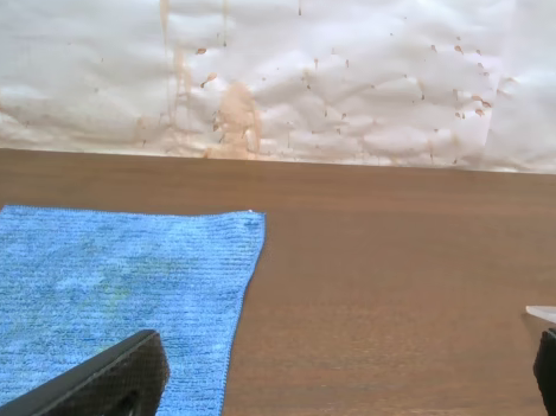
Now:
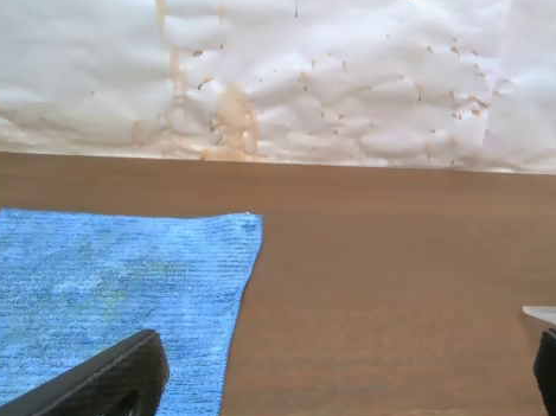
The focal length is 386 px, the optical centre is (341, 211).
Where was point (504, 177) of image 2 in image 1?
[507, 176]
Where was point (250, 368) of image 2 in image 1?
[253, 365]
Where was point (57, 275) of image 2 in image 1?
[60, 272]
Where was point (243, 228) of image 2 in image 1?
[246, 226]
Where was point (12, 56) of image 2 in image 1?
[16, 53]
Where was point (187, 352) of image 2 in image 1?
[190, 350]
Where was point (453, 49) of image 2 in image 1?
[457, 48]
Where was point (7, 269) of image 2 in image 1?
[11, 265]
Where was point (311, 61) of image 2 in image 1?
[314, 59]
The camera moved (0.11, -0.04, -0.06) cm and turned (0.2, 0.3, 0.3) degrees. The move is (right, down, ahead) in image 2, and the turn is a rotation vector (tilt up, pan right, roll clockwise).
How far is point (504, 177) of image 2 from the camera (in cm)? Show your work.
Match in image 1: (507, 176)
Lens distortion: small
With the camera's turn undone = (507, 176) rotated by (-0.2, -0.3, -0.3) degrees = (504, 177)
Shift in x = 504 − 504 = 0 px, too small to triangulate
Depth ≈ 62.3 cm
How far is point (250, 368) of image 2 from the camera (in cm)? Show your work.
Match in image 1: (253, 365)
Lens distortion: small
With the camera's turn undone = (253, 365) rotated by (-0.2, -0.3, -0.3) degrees = (252, 367)
Shift in x = 252 − 250 = 2 px, too small to triangulate
Depth ≈ 28.6 cm
